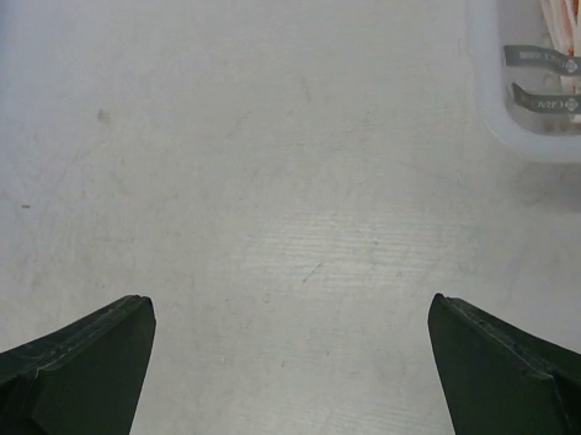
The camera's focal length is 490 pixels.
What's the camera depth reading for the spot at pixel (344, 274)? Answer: 37.5 cm
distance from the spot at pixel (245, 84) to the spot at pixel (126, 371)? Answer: 35.0 cm
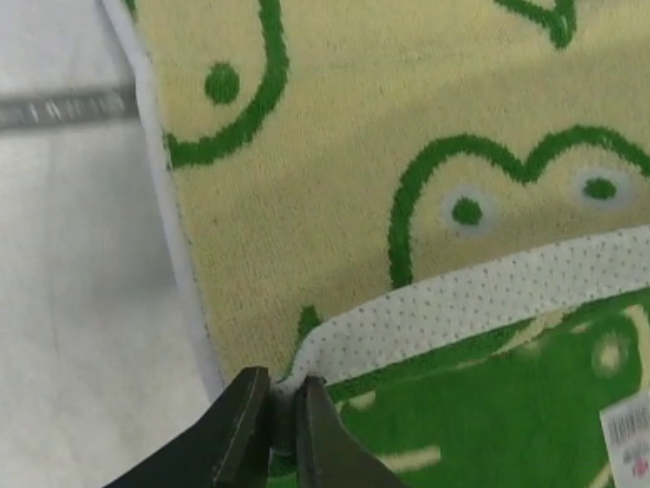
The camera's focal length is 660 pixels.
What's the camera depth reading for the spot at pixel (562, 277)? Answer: 15.6 cm
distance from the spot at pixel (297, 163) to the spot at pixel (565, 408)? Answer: 17.3 cm
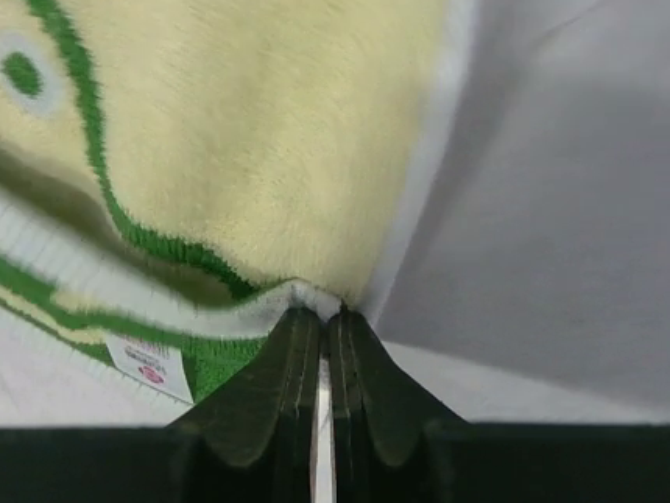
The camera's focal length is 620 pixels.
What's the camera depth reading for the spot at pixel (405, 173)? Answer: 11.5 cm
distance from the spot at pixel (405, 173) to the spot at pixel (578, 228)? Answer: 3.3 cm
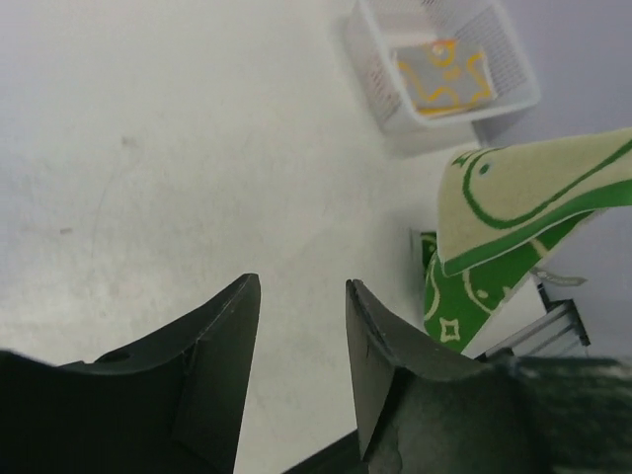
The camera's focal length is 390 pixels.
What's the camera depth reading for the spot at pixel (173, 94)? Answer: 52.0 cm
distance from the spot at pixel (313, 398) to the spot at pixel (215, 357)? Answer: 44.9 cm
